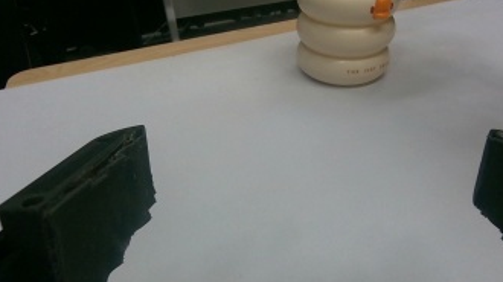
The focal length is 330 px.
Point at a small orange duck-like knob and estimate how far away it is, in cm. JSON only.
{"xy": [383, 5], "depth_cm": 29.8}
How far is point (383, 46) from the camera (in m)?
0.33
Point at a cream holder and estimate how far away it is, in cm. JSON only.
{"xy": [345, 20], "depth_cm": 30.7}
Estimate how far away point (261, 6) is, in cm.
196.1
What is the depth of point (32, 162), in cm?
26.7
